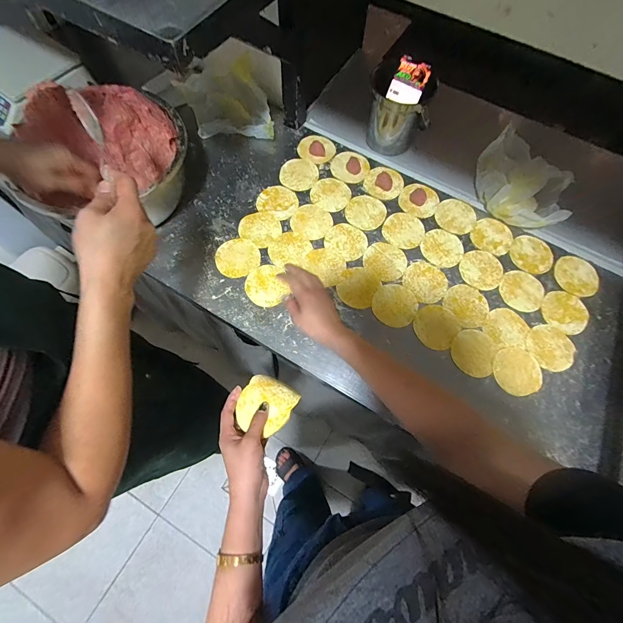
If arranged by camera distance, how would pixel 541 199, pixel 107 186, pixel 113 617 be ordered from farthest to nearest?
pixel 113 617, pixel 541 199, pixel 107 186

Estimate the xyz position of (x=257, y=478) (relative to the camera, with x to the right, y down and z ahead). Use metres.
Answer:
(-0.067, 0.204, 0.390)

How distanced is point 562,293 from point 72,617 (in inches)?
69.31

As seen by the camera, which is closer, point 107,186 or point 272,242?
point 107,186

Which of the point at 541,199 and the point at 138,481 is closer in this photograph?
the point at 138,481

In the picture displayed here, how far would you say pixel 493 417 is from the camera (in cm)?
52.1

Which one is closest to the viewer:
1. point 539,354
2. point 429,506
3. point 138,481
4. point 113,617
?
point 429,506

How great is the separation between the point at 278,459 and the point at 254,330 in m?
0.845

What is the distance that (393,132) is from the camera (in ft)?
2.283

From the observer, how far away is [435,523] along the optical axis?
224 millimetres

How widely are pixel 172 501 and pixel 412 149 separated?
54.50 inches

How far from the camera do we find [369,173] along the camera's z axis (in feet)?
2.294

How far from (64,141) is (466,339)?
72.2 centimetres

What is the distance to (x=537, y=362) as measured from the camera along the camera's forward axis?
21.91 inches

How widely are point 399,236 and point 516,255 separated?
235mm

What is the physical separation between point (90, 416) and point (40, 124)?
1.477 ft

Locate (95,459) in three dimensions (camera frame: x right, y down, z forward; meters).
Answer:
(-0.199, 0.137, 0.294)

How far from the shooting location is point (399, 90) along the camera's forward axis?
0.679m

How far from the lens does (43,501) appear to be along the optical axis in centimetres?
25.2

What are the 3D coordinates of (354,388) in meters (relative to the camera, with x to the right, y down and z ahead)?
(0.072, 0.128, 0.531)

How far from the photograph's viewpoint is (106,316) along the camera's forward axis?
0.321 m

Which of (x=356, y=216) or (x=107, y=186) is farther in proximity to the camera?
(x=356, y=216)

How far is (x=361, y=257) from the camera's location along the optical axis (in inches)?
24.56
